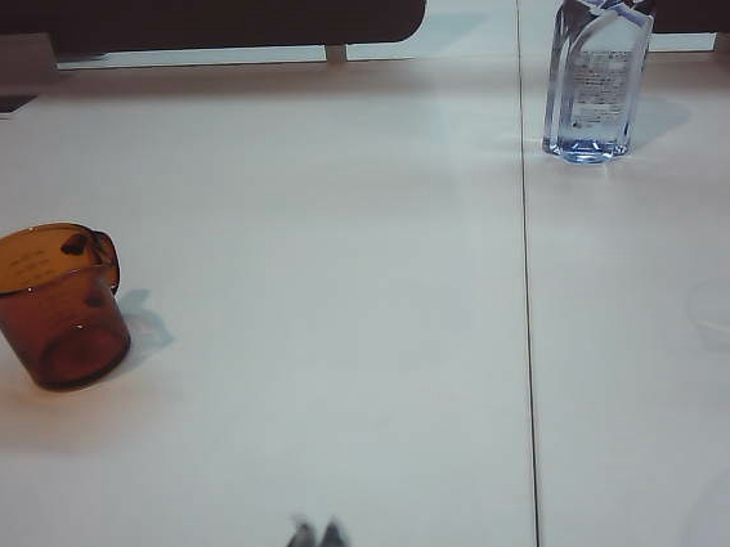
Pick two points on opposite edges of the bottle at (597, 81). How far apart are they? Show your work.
Physical span ≈ 5.9 cm
Endpoints: (549, 75), (638, 86)
Apparent span = √((638 − 549)² + (86 − 75)²) = 90 px
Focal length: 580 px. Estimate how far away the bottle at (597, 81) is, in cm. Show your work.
Depth = focal length × physical span / apparent span = 580 × 5.9 / 90 = 38.0 cm
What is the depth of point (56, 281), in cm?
25.2
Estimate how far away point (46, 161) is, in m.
0.509
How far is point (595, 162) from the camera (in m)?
0.426
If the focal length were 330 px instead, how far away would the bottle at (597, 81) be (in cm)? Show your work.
Depth = focal length × physical span / apparent span = 330 × 5.9 / 90 = 21.6 cm
